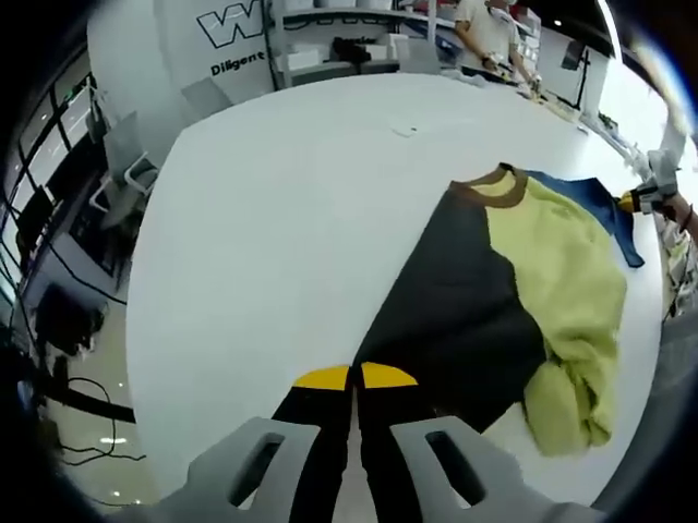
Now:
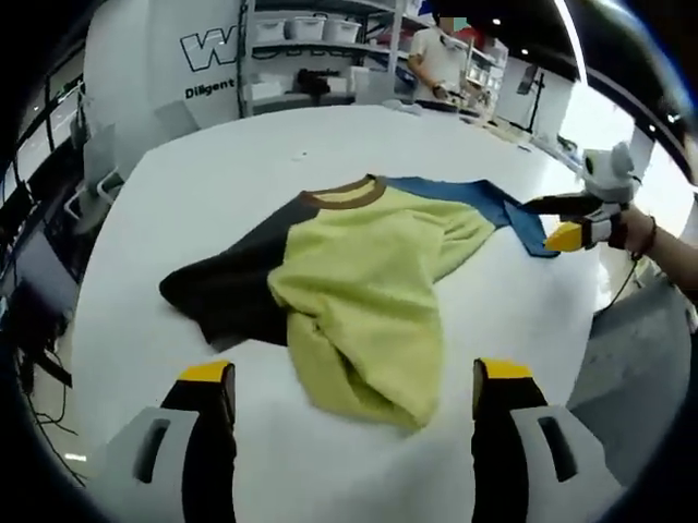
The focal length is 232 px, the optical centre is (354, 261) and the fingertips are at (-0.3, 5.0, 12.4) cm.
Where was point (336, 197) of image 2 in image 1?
[490, 190]
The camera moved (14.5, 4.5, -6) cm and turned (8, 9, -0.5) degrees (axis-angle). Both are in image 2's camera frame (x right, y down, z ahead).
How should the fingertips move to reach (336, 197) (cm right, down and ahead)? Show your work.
Match in image 1: (490, 190)
Lens distortion: too large to triangulate
Estimated depth ≈ 31.7 cm
Right of the camera ≈ -2.5 cm
Down from the camera ≈ -9.0 cm
From the fingertips = (right, down, depth) - fingertips = (-2.5, -9.0, 31.7) - (-0.3, 5.0, 12.4) = (-2.2, -14.0, 19.3) cm
Between the fingers? no
